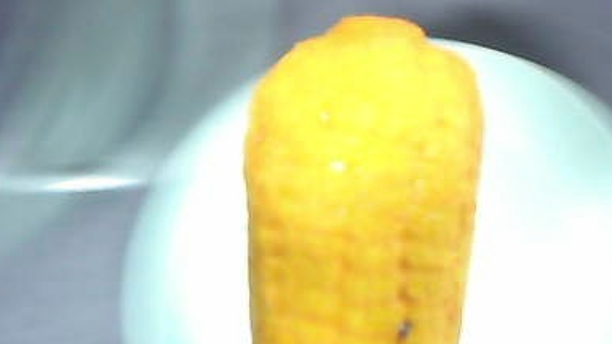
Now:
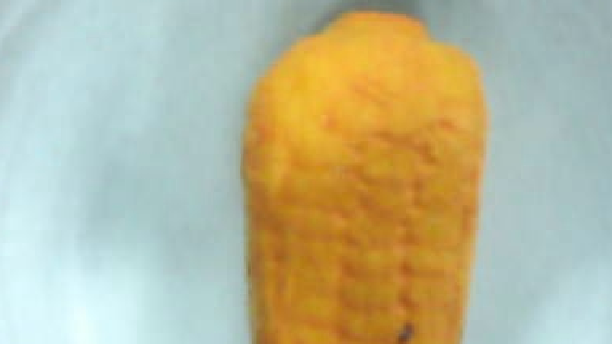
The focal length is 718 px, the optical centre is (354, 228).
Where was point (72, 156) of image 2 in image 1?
hidden
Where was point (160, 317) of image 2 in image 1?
hidden
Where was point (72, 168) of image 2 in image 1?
hidden
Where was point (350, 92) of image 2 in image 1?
moved
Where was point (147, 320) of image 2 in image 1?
hidden
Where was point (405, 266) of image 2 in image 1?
moved
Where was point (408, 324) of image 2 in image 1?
moved
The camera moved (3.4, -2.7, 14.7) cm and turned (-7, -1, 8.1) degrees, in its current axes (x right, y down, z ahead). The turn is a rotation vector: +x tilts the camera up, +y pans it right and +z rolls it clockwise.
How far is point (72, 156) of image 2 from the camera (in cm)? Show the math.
Same point in image 1: hidden, so can't triangulate
Depth ~ 13.3 cm
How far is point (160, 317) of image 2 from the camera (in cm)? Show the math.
Same point in image 1: hidden, so can't triangulate
Depth ~ 14.5 cm
